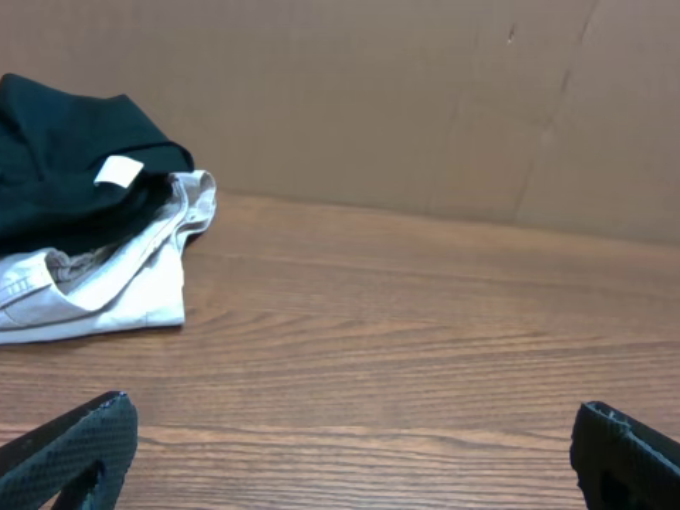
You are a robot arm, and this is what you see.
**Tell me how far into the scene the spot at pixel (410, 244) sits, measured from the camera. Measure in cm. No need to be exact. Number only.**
57

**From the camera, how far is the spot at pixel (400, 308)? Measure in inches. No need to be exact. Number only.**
17

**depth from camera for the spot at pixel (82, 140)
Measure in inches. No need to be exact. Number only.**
16

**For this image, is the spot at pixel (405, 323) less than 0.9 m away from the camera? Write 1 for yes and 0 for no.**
1

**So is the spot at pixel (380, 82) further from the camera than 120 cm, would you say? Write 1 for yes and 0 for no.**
0

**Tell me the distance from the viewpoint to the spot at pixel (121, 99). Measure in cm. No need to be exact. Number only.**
44

